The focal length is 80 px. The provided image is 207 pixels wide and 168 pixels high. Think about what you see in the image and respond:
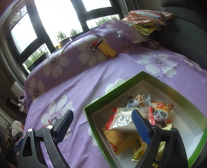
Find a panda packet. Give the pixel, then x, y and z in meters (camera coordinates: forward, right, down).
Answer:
[161, 113], at (0.122, 0.117, 0.051)

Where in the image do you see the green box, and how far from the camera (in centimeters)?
[121, 86], 20.8 centimeters

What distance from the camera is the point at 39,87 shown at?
1.641 feet

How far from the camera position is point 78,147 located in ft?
0.586

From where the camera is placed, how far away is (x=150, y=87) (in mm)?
217

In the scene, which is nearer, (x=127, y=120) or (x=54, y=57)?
(x=127, y=120)

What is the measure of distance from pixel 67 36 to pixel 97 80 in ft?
3.631

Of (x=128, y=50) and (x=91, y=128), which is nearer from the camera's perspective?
(x=91, y=128)

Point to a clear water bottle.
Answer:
[122, 41]

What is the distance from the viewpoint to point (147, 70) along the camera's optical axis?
30.7cm

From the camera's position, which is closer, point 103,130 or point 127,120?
point 127,120

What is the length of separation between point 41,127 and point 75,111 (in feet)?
0.689

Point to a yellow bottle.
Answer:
(106,49)

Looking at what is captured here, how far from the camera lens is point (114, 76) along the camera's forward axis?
0.344 metres

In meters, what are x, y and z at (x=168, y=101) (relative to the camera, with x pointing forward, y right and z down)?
(0.162, 0.178, 0.034)

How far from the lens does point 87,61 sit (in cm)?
51.5

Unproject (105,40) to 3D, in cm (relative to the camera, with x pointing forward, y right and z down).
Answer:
(47.7, 1.6, -32.6)

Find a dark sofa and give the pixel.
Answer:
(181, 36)

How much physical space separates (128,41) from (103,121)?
0.514 m

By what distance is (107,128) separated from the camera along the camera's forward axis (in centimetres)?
14.1

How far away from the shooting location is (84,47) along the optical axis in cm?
48.1

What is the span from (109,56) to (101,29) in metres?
0.269
